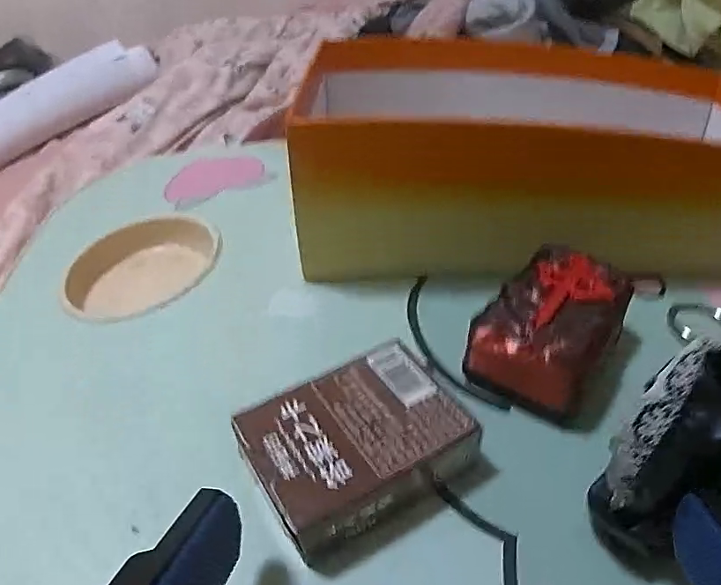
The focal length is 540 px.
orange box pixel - (545, 199)
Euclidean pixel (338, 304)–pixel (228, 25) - 1.128 meters
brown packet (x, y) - (360, 446)
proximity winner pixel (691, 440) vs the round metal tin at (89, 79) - not in view
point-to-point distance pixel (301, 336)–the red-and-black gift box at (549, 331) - 0.087 meters
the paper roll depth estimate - 0.924 meters
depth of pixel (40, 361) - 0.190 meters
